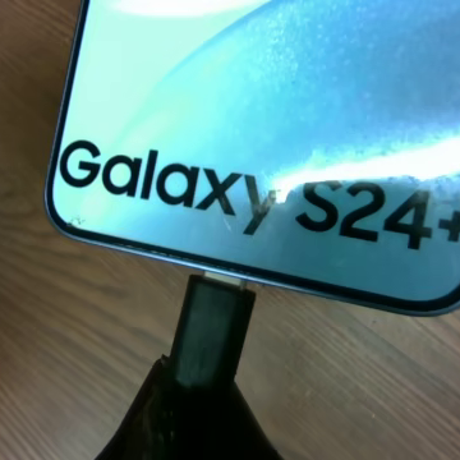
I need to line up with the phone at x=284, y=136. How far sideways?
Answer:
right: 1.5 cm
